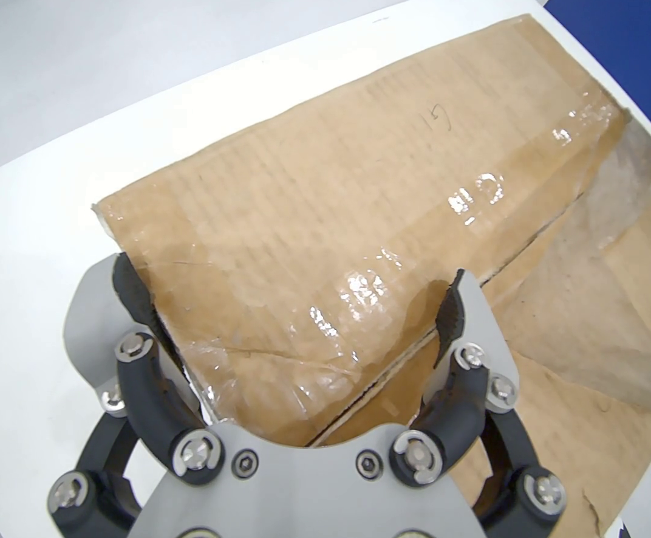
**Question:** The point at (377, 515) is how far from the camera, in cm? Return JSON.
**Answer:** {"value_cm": 5.3}

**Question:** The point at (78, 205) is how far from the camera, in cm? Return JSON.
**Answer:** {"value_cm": 25.2}

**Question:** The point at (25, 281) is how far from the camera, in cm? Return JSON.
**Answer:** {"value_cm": 22.7}

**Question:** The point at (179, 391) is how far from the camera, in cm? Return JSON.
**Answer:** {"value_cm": 7.4}

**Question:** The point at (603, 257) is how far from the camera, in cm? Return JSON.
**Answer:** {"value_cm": 14.8}

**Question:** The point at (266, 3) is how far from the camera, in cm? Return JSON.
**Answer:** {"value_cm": 45.1}

